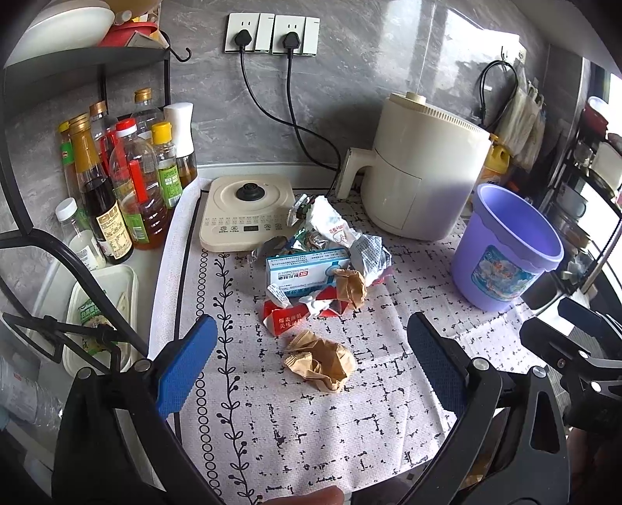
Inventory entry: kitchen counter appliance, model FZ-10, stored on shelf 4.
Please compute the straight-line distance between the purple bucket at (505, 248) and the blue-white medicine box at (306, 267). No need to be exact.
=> 28 cm
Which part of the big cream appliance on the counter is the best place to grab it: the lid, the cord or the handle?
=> Handle
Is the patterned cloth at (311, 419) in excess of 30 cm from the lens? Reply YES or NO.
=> NO
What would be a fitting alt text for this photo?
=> A robot's-eye view of a kitchen counter with crumpled packaging, appliances and bottles on and around a patterned cloth.
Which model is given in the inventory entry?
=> Model FZ-10
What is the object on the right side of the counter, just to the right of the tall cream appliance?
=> It is a purple plastic bucket with a picture on its side.
